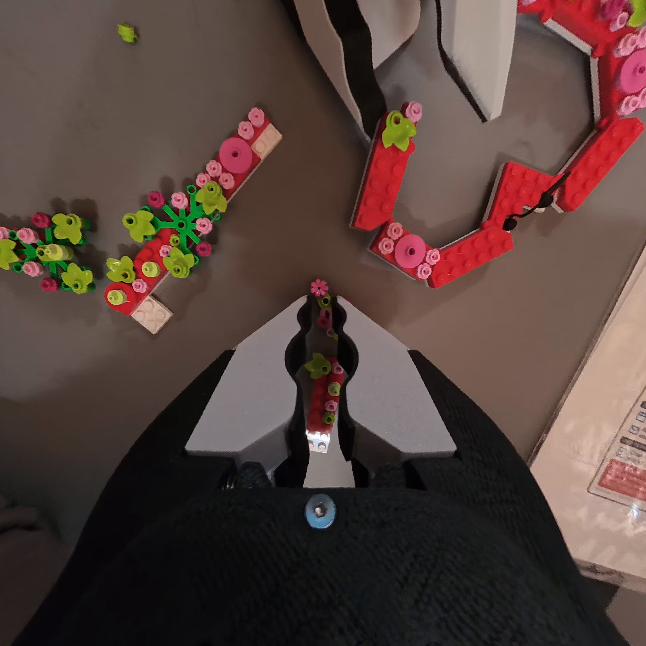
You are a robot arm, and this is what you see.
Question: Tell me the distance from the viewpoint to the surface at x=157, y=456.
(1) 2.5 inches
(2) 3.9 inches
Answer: 1

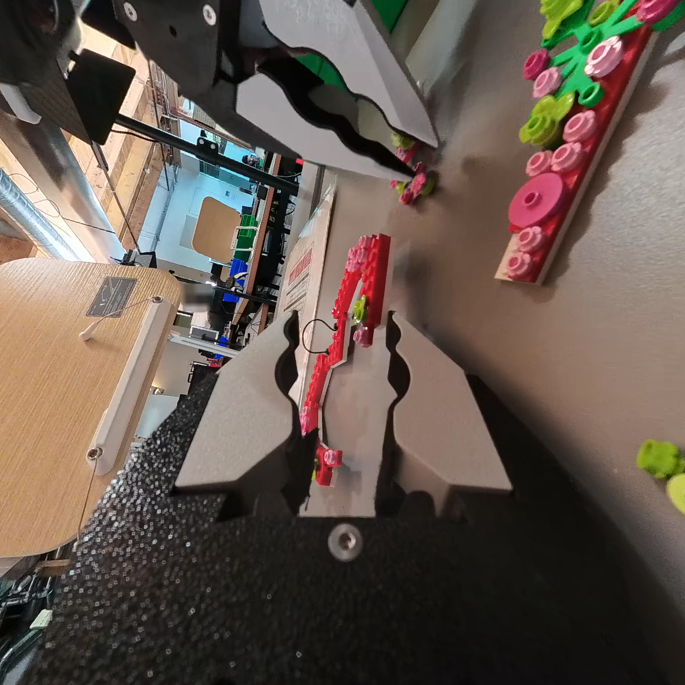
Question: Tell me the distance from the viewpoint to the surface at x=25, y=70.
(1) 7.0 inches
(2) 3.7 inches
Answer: 2

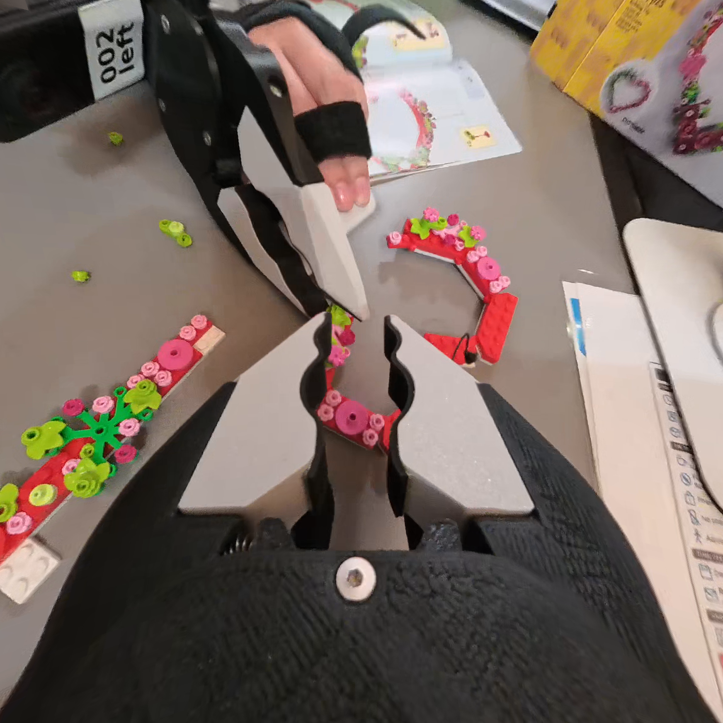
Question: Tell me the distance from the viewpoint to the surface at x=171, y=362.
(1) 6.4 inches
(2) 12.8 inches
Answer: 1

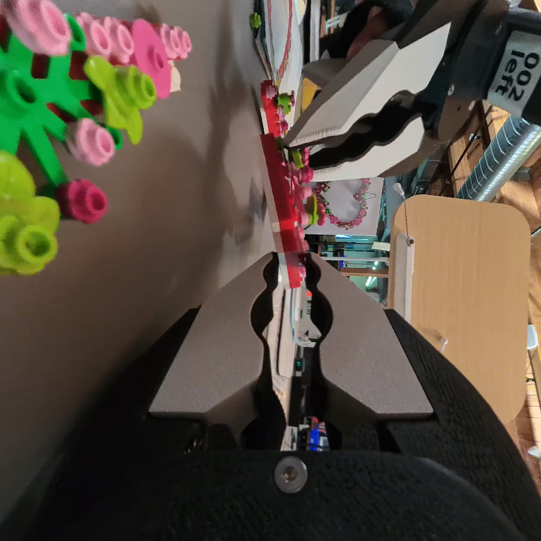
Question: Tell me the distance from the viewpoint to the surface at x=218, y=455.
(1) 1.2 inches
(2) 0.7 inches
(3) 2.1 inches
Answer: 3

